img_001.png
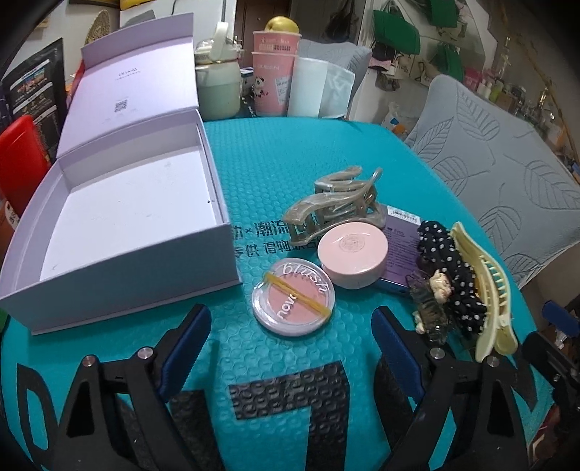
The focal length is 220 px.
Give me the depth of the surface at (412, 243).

0.174 meters from the camera.

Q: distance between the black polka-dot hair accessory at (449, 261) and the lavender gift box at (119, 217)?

Around 0.288 meters.

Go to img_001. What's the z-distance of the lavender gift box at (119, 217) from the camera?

Its depth is about 0.174 meters.

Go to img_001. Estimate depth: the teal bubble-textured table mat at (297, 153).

Estimated at 0.270 meters.

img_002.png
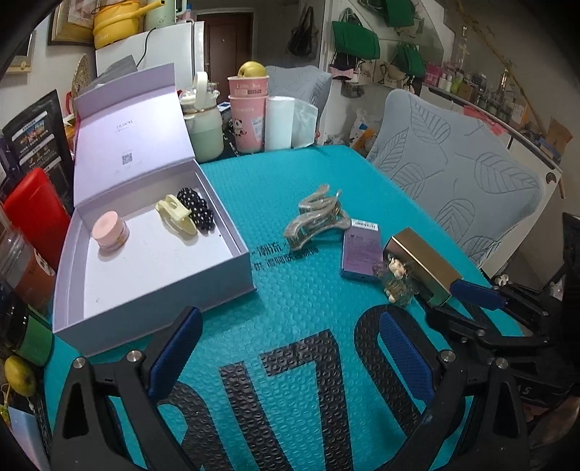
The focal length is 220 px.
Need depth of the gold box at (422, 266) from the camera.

Approximately 0.214 meters.

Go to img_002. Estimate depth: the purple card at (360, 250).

Estimated at 0.253 meters.

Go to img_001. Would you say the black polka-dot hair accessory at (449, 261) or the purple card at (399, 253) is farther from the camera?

Looks like the purple card.

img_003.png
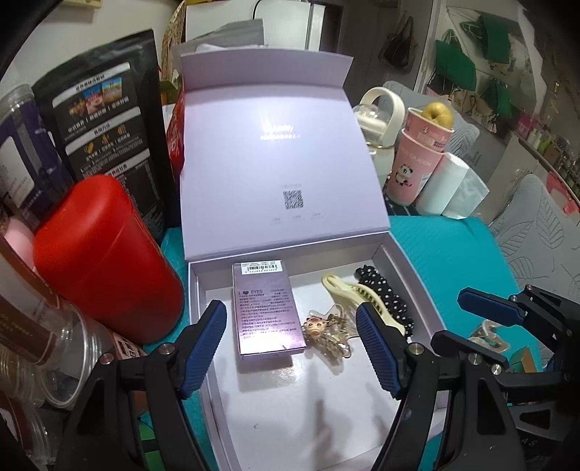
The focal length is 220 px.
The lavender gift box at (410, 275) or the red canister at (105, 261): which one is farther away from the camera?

The lavender gift box is farther.

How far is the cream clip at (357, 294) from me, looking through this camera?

Looks like 0.215 meters.

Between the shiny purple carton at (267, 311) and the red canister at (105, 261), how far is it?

It's about 0.127 meters.

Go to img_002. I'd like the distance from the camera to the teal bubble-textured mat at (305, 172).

About 0.392 meters from the camera.

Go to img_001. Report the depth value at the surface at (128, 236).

That's 0.163 meters.

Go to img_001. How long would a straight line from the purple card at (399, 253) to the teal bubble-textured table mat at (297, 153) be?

approx 0.183 meters

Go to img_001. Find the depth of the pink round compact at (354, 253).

Depth: 0.143 meters.

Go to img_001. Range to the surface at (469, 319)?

I'd estimate 0.104 meters.

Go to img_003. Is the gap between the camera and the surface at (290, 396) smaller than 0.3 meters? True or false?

True.

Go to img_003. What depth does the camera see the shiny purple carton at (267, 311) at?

Close to 0.171 meters.

